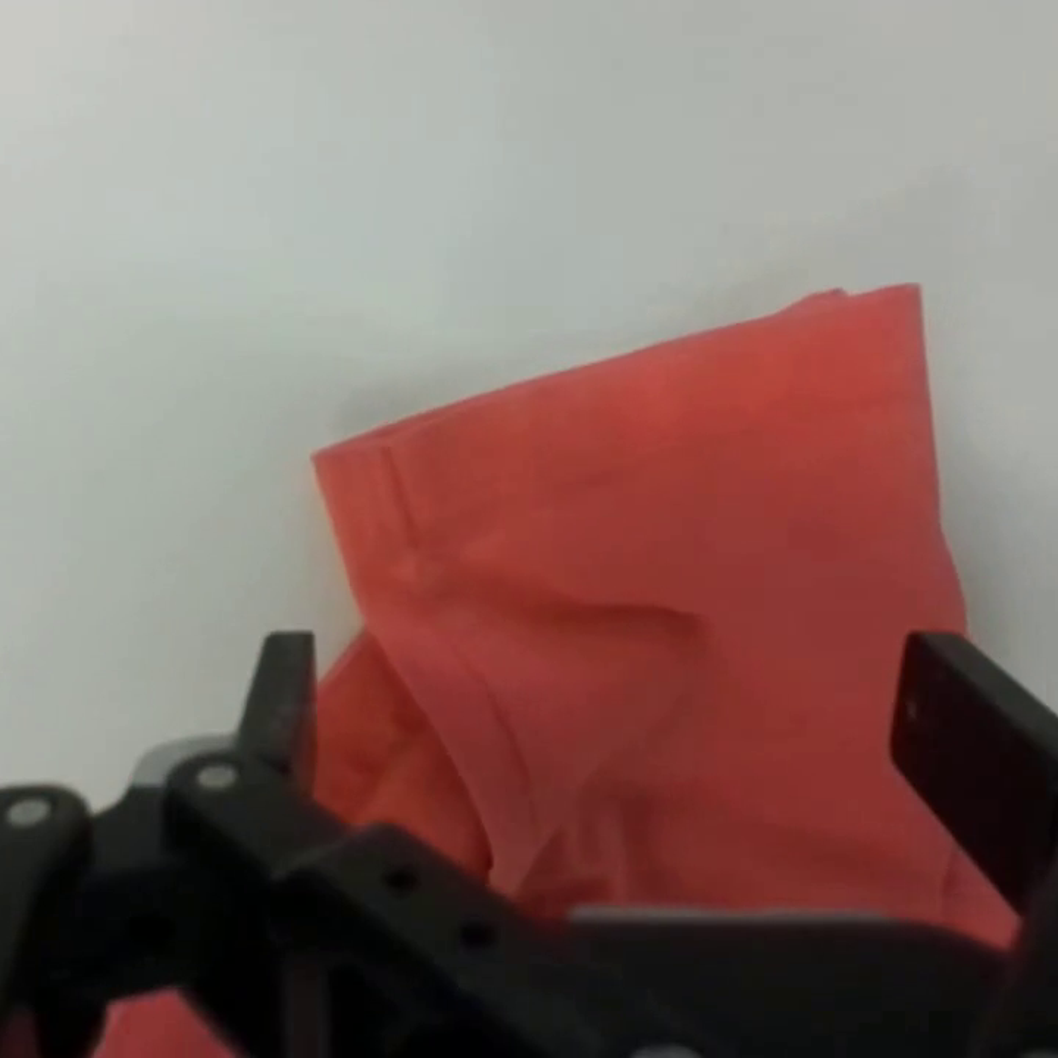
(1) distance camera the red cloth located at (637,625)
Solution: Looks like 7.5 inches.
